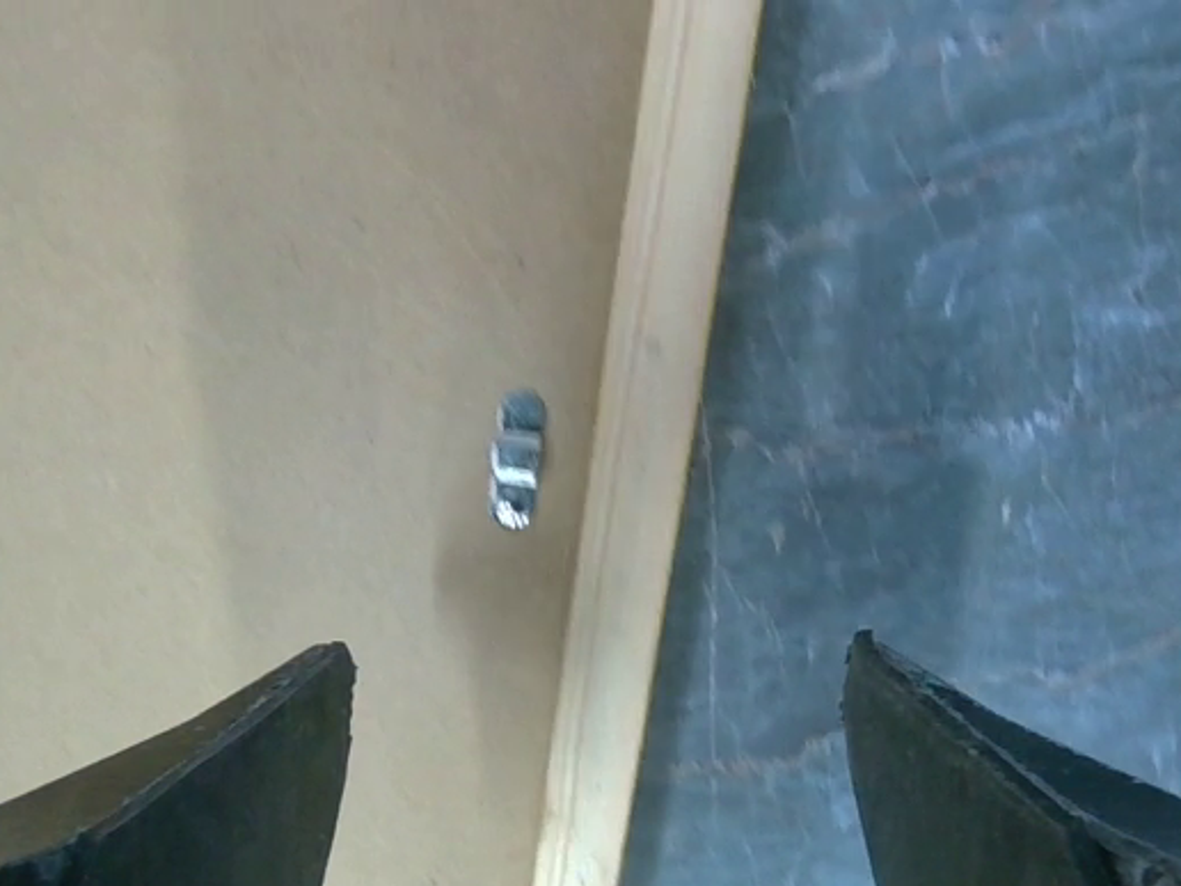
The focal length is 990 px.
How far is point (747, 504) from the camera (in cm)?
17.5
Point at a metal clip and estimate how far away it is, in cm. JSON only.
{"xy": [520, 417], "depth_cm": 17.3}
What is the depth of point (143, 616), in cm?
19.1
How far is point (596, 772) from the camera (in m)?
0.185
